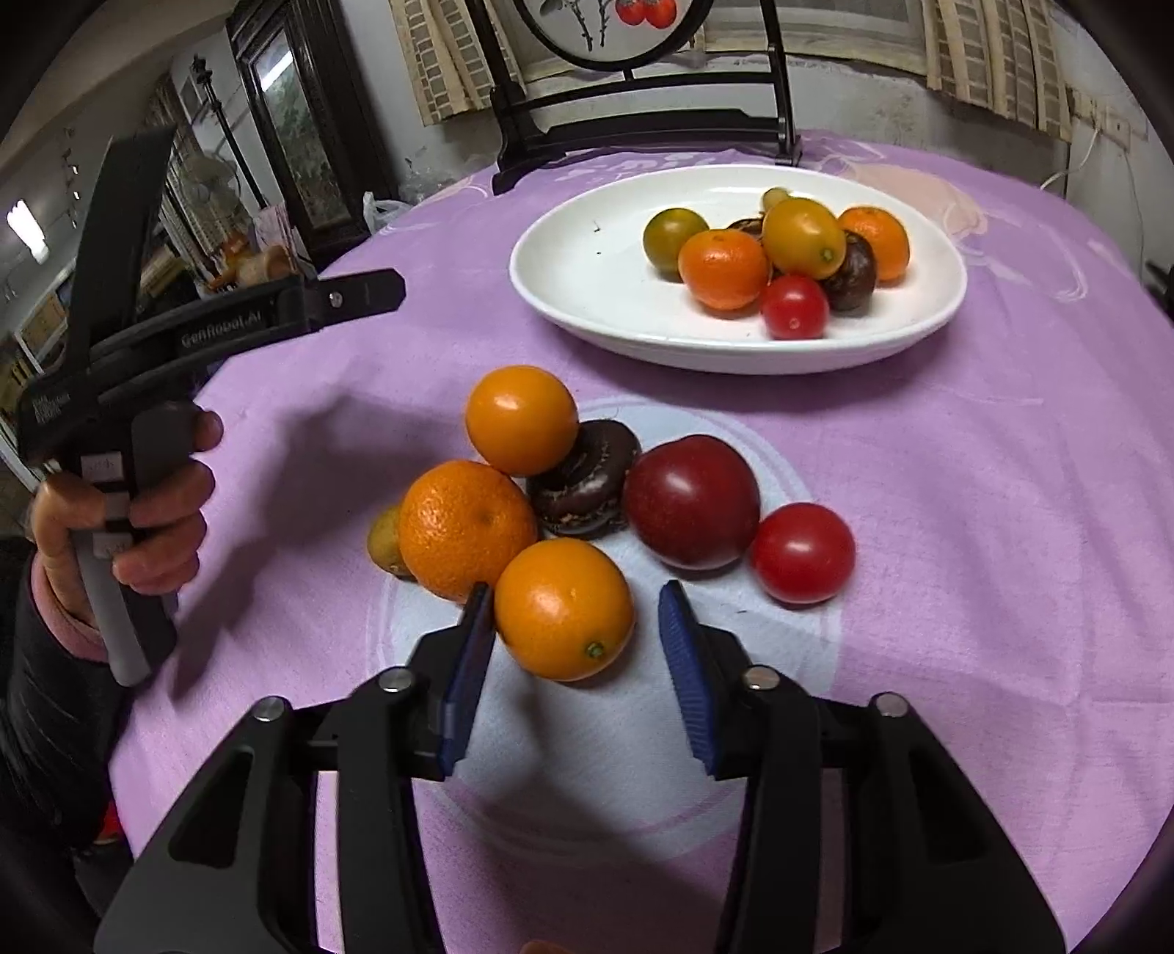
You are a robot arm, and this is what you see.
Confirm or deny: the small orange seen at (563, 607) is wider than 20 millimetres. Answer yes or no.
yes
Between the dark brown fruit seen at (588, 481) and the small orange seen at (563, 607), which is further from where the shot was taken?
Probably the dark brown fruit.
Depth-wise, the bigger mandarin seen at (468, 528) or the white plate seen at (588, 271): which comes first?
It looks like the bigger mandarin is nearer.
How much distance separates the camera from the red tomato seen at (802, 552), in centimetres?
Maybe 11 centimetres.
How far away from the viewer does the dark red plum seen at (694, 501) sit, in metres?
I'd say 0.11 metres.
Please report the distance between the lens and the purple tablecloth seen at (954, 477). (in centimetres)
That's 12 centimetres.
